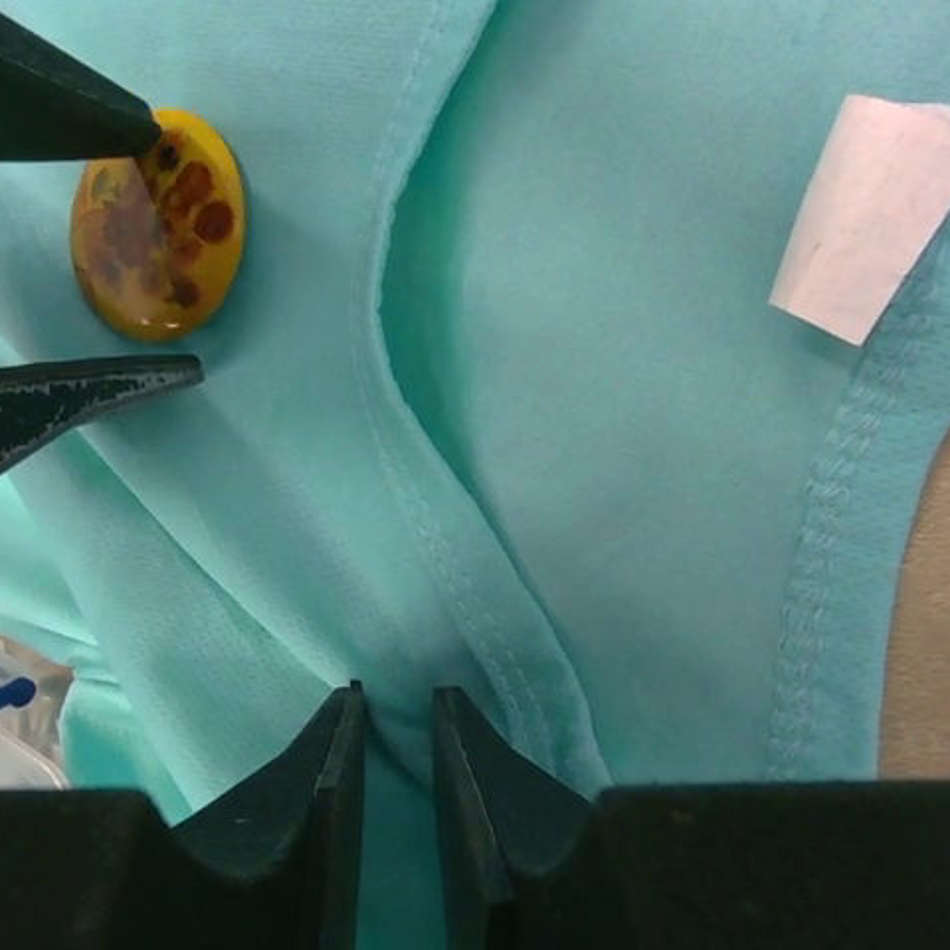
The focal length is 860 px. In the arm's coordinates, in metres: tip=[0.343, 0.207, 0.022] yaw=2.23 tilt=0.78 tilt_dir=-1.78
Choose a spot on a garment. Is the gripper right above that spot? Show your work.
Garment: at (529, 479)
Where the gripper would land: (418, 685)
Error right in the image ≈ 0.019 m
Error up in the image ≈ 0.037 m
Image right, in the arm's axes = (cos(yaw), sin(yaw)) = (cos(2.23), sin(2.23)) = (-0.612, 0.790)
Image up, in the arm's axes = (-sin(yaw), cos(yaw)) = (-0.790, -0.612)
Move = error right * image right + error up * image up = 0.019 * (-0.612, 0.790) + 0.037 * (-0.790, -0.612) = (-0.041, -0.008) m
Goal = tip + move = (0.343, 0.207) + (-0.041, -0.008) = (0.302, 0.199) m
Distance to move = sqrt((-0.041)^2 + (-0.008)^2) = 0.042 m
Lined up (within 0.02 m)? 0.042 >= 0.02, so no
